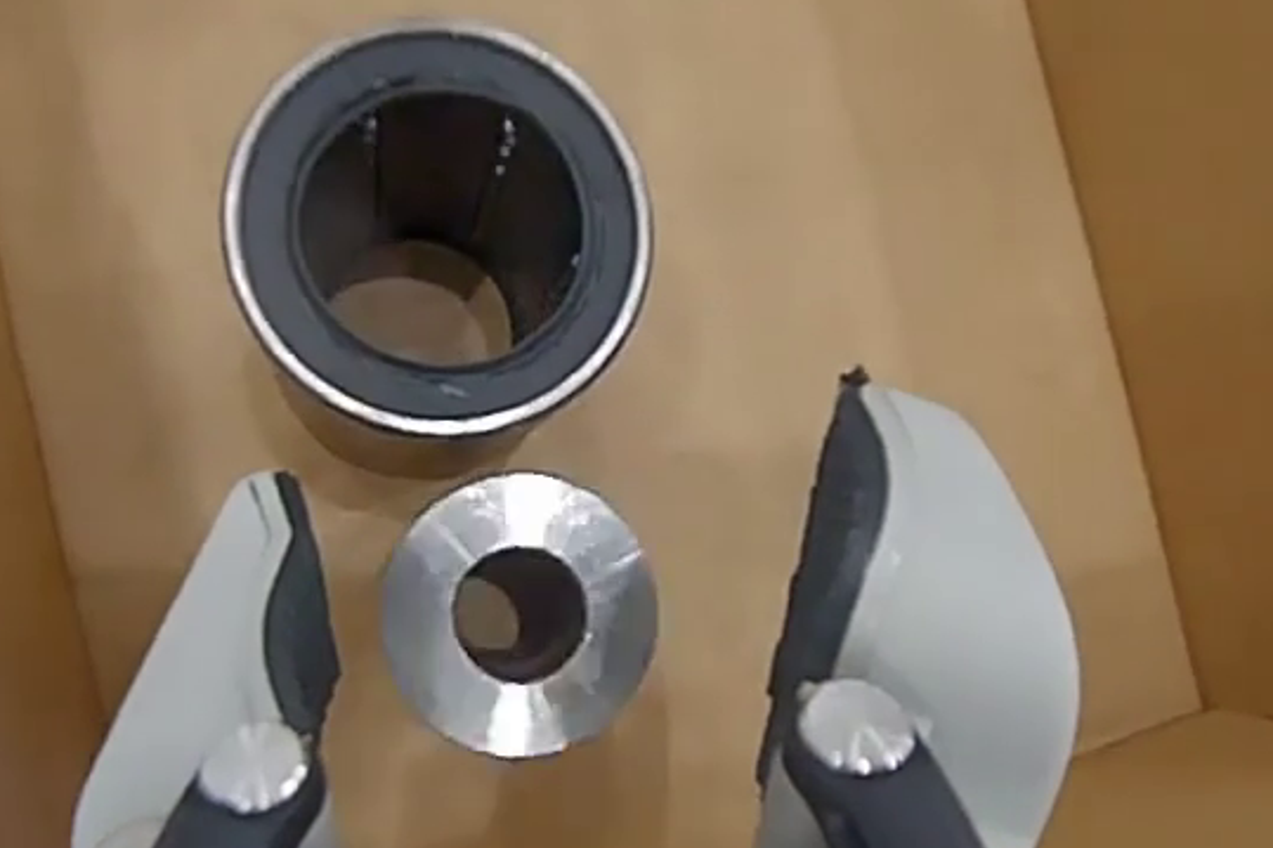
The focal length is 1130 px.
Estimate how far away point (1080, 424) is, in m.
0.221
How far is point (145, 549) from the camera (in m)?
0.190
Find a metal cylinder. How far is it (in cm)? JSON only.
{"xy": [433, 216], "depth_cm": 18.0}
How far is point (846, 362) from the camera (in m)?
0.214
